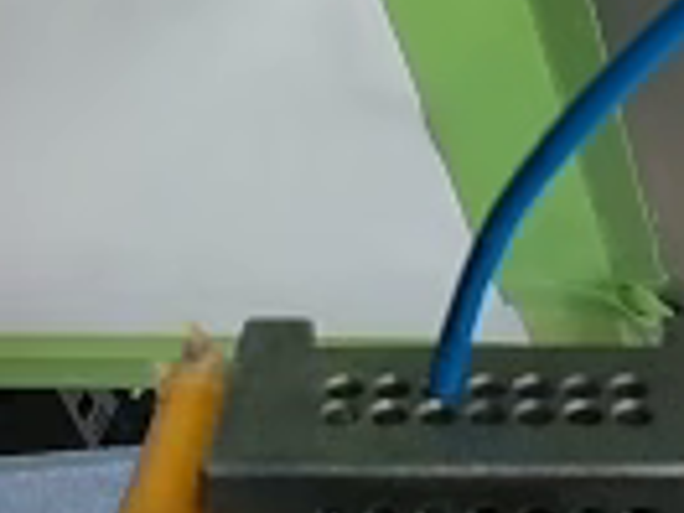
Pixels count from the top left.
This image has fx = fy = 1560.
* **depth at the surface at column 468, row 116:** 0.340m
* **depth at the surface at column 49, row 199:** 0.414m
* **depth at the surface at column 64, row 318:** 0.454m
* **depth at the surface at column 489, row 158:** 0.347m
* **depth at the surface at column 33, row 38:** 0.369m
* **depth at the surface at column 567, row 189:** 0.348m
